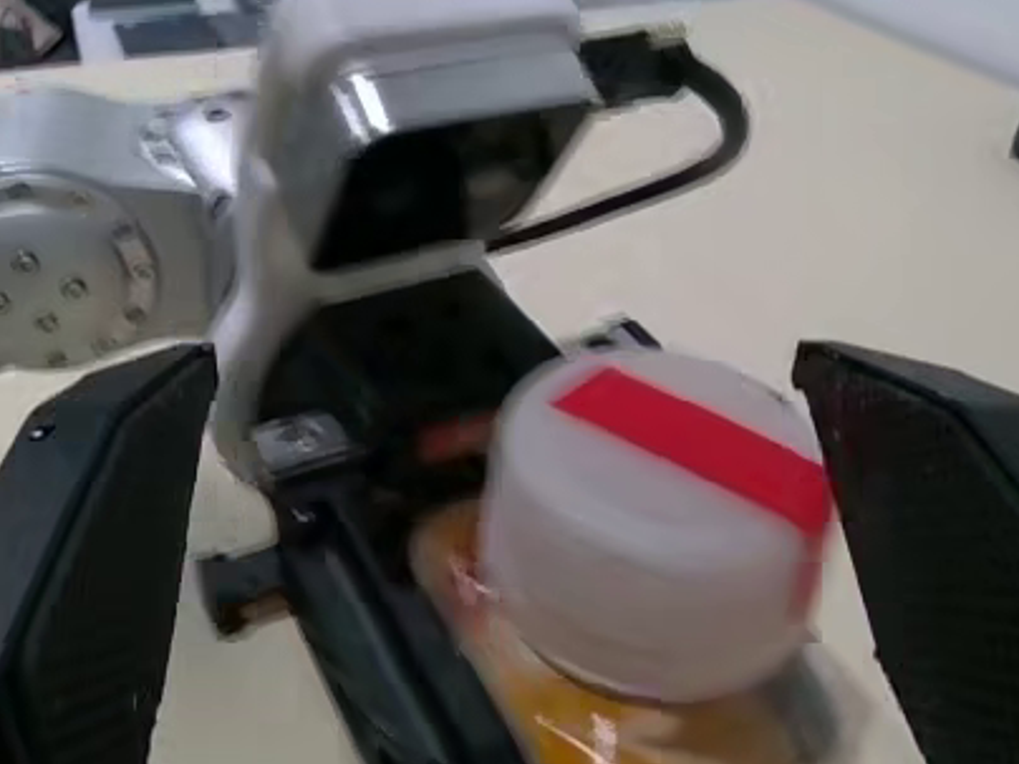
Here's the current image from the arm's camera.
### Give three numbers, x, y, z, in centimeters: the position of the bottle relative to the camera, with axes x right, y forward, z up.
(2.2, 10.3, -3.1)

